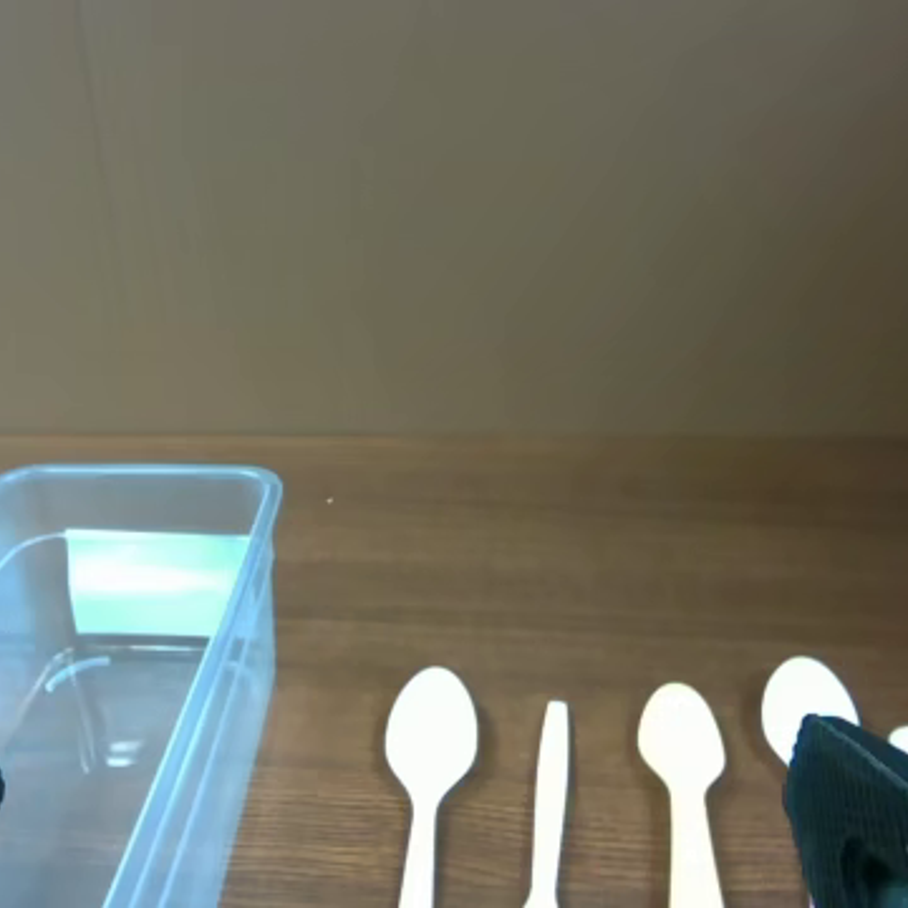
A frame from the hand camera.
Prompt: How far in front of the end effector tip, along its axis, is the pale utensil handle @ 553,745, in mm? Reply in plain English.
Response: Counting only the direction the gripper points, the pale utensil handle @ 553,745 is ahead of the jaw tips by 191 millimetres.

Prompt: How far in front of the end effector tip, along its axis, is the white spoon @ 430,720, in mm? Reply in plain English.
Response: Counting only the direction the gripper points, the white spoon @ 430,720 is ahead of the jaw tips by 194 millimetres.

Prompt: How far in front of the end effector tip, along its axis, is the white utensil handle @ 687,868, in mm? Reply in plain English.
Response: Counting only the direction the gripper points, the white utensil handle @ 687,868 is ahead of the jaw tips by 131 millimetres.

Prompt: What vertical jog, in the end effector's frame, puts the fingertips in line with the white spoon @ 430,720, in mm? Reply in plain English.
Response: The up/down move of the end effector in its own frame that lines it up with the white spoon @ 430,720 is 174 millimetres down.

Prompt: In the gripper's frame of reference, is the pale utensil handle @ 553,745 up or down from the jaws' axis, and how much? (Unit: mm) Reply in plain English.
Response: In the end effector's frame, the vertical correction needed to align with the pale utensil handle @ 553,745 is 185 millimetres down.

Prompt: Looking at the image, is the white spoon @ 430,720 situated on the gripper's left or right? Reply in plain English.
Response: In this image, the white spoon @ 430,720 sits on the gripper's right.

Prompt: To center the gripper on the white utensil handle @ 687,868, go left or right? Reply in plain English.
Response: With respect to the fingers, the white utensil handle @ 687,868 is located on the right.

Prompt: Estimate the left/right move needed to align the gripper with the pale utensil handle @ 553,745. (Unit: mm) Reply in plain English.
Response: The sideways correction needed to align the end effector with the pale utensil handle @ 553,745 is 67 millimetres right.

